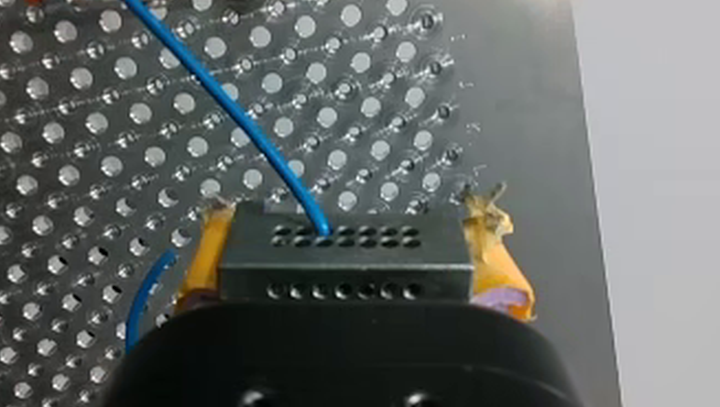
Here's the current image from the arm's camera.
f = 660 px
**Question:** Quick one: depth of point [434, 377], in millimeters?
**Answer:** 77

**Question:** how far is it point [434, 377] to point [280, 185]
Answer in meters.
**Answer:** 0.234

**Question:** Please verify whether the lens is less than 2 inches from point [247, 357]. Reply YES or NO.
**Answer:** NO

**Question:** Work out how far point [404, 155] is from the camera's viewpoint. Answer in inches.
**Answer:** 11.9

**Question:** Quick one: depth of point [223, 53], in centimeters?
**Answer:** 28.5

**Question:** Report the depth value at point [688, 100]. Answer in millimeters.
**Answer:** 314

